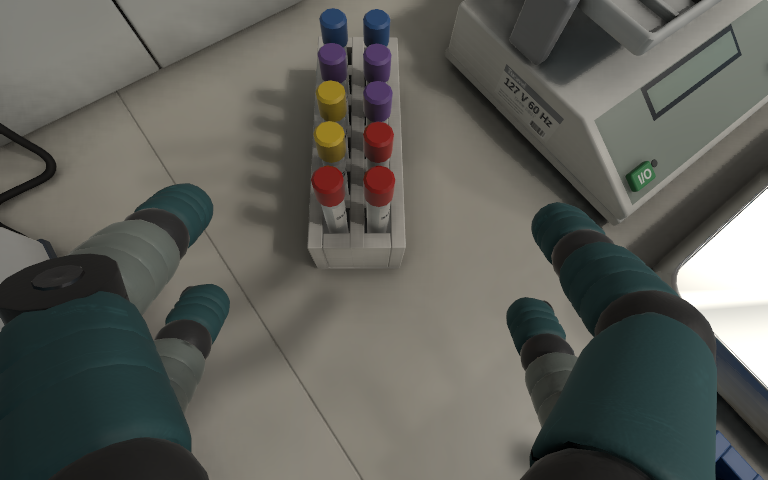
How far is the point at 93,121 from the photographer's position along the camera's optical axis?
1.014ft

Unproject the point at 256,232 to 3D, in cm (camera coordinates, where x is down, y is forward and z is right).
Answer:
(-0.6, 28.2, -9.6)

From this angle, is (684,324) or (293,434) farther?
(293,434)

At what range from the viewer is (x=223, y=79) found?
328 mm

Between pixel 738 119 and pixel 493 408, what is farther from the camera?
pixel 738 119

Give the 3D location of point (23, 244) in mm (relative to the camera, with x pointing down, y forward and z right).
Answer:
(3, 238, -228)

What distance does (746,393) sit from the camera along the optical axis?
0.763 ft

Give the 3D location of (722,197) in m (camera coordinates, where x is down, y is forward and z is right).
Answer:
(-0.035, 0.306, 0.275)

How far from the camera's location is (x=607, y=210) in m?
0.28

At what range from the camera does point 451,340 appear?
0.26 meters

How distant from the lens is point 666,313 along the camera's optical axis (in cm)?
6.8

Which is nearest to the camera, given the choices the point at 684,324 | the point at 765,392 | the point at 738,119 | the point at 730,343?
the point at 684,324

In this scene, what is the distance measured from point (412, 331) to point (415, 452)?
2.94 inches

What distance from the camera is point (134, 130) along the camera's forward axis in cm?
30.8

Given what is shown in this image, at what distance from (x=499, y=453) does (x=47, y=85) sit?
0.41 meters

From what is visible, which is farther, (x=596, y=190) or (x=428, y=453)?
(x=596, y=190)

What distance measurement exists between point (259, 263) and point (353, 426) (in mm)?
129

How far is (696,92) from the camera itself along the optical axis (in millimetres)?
284

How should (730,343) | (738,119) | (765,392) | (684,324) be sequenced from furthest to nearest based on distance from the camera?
(738,119), (730,343), (765,392), (684,324)

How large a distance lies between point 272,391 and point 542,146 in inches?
10.57

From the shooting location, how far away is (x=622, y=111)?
0.26 metres

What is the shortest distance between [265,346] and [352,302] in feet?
0.21

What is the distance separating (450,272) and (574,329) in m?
0.10
